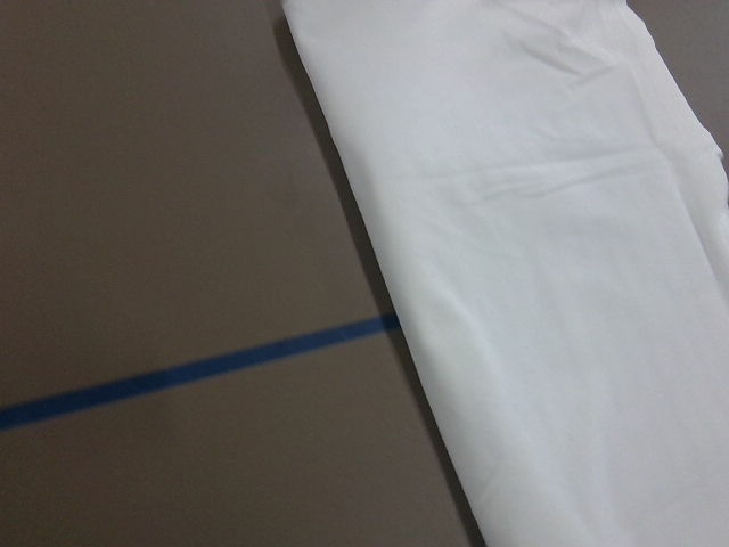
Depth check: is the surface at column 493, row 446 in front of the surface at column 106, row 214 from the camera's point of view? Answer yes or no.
No
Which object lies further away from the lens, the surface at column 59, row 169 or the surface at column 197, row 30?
I'd go with the surface at column 197, row 30.
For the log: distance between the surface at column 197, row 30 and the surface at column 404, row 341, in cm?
Around 20.2 cm.
